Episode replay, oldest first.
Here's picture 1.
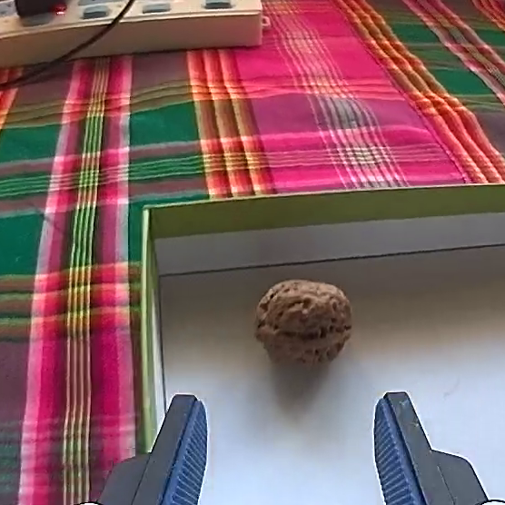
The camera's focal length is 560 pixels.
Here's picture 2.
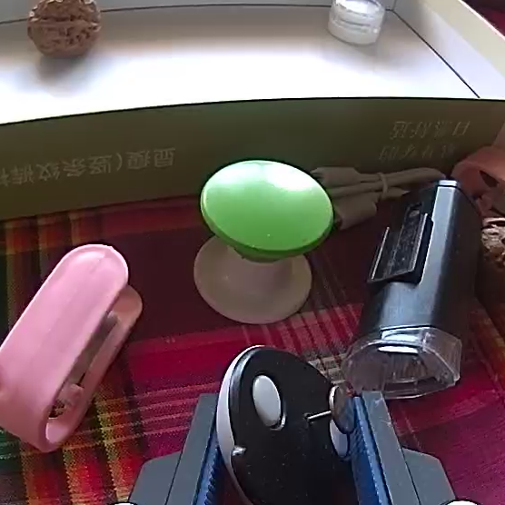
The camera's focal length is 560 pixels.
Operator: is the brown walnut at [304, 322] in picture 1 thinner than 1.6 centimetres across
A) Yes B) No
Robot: B
